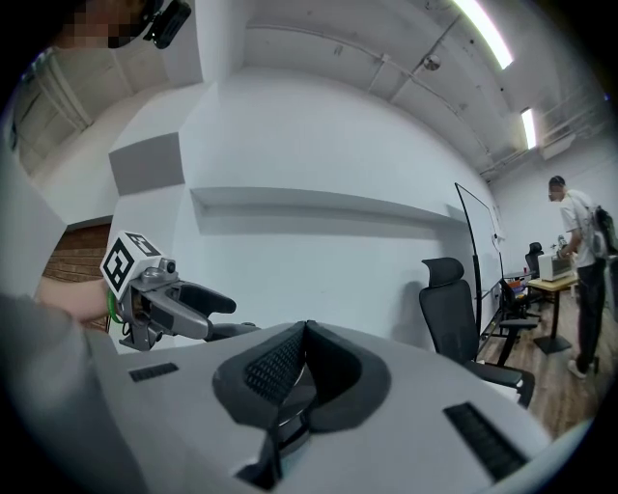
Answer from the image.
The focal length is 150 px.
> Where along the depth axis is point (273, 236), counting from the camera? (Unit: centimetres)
67.0cm
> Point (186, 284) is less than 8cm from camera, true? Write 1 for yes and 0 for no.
0
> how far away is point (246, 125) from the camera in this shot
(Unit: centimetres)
58.7cm
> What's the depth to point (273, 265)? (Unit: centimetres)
64.6cm
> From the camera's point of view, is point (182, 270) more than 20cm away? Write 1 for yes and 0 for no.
1
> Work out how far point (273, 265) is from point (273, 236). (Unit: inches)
5.3in
